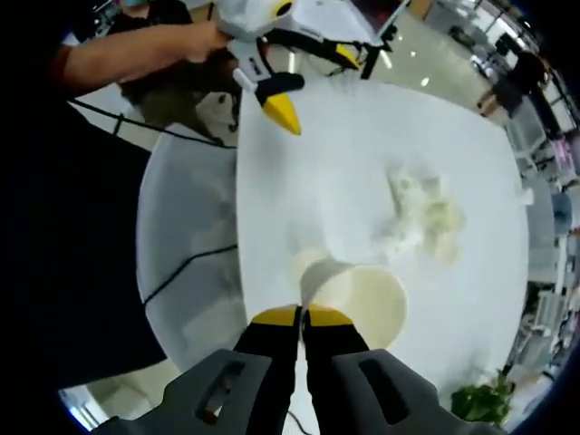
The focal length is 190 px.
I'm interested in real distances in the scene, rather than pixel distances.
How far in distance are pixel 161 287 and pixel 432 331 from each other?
603mm

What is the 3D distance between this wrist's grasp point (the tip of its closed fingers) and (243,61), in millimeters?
231

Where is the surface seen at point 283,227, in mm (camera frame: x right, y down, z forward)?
(-31, 12, 371)

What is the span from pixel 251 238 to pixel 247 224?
0.097ft

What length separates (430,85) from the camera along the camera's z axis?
4.822 feet

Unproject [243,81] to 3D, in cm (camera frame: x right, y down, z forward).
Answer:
(-5.7, -14.1, 15.0)

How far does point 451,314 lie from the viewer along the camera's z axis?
0.356 m

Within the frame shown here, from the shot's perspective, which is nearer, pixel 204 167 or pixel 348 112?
pixel 204 167

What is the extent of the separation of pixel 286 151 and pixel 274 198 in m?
0.104

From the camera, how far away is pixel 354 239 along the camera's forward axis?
372 mm

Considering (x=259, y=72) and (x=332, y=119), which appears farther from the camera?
(x=332, y=119)

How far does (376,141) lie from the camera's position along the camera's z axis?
1.309 ft

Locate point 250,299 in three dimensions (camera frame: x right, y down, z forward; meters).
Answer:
(-0.097, 0.157, 0.352)

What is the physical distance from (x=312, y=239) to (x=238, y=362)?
319 millimetres

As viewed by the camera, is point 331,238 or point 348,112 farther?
point 348,112

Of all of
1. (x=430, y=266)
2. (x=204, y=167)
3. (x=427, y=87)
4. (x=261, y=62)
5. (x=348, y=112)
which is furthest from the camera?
(x=427, y=87)

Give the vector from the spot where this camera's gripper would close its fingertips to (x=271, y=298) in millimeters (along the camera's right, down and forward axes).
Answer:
(-66, 98, 226)

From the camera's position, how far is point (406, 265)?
0.369m

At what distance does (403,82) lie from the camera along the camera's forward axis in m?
1.425

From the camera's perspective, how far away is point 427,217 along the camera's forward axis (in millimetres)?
348

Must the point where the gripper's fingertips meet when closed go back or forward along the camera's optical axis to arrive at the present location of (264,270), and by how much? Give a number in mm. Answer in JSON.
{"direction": "forward", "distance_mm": 232}

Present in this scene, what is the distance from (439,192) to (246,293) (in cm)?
43.8

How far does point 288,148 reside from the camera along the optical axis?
1.280 ft

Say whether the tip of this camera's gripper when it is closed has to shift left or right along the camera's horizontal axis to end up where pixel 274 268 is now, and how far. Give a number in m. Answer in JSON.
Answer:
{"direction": "left", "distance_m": 0.060}

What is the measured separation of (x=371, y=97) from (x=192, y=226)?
526mm

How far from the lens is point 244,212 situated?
0.372m

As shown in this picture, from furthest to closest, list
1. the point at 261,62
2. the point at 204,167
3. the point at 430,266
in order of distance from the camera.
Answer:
the point at 430,266 → the point at 204,167 → the point at 261,62
